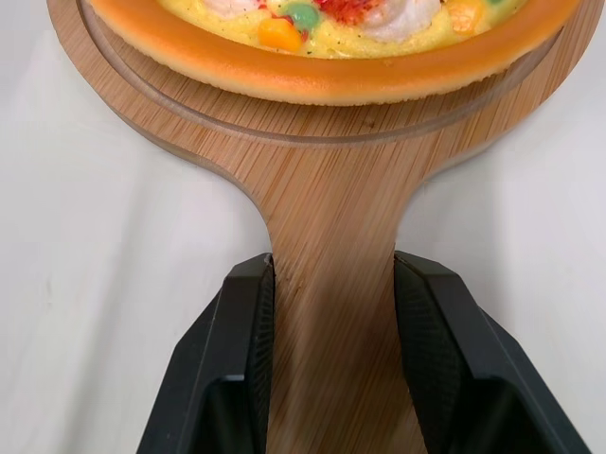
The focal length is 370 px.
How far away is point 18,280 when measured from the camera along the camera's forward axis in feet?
0.34

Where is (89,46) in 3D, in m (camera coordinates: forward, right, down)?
(0.117, -0.068, -0.058)

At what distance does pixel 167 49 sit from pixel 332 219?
0.06 m

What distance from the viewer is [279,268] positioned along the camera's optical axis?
9.2 cm

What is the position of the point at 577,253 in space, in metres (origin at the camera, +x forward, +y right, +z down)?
(0.105, 0.079, 0.007)

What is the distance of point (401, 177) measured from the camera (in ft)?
0.33

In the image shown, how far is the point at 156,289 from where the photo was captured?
4.06 inches

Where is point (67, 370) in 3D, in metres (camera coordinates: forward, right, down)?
(0.095, -0.061, 0.036)

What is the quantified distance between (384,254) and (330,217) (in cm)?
1.7

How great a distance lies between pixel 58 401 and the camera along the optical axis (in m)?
0.09

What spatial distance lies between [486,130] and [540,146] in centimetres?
3.1

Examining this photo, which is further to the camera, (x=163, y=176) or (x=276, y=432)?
(x=163, y=176)

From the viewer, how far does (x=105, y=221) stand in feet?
0.36

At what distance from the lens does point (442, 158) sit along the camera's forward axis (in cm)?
10.0

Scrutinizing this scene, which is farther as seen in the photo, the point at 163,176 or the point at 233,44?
the point at 163,176

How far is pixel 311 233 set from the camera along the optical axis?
95mm

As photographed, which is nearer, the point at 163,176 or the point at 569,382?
the point at 569,382

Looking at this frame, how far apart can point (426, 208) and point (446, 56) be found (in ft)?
0.13

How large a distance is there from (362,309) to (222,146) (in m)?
0.06

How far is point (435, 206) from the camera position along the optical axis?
0.360 ft
